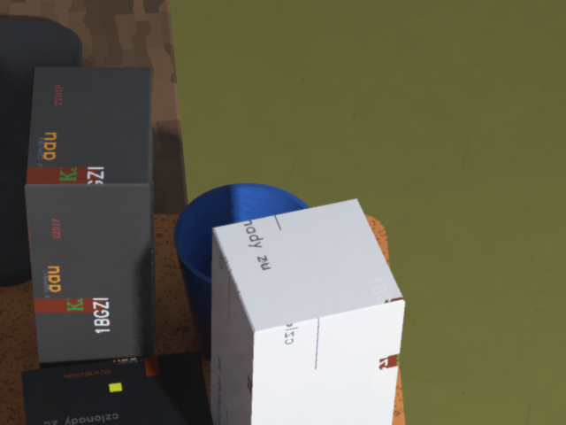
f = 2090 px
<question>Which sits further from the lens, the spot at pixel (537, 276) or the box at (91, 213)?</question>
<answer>spot at pixel (537, 276)</answer>
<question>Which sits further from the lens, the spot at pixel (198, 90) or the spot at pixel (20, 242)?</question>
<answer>spot at pixel (198, 90)</answer>
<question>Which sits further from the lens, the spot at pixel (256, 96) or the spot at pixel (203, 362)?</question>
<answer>spot at pixel (256, 96)</answer>
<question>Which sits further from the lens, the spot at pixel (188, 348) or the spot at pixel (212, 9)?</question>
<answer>spot at pixel (212, 9)</answer>
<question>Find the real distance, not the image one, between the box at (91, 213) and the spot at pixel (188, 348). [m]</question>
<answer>0.18</answer>
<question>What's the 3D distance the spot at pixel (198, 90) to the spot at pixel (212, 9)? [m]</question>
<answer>0.14</answer>
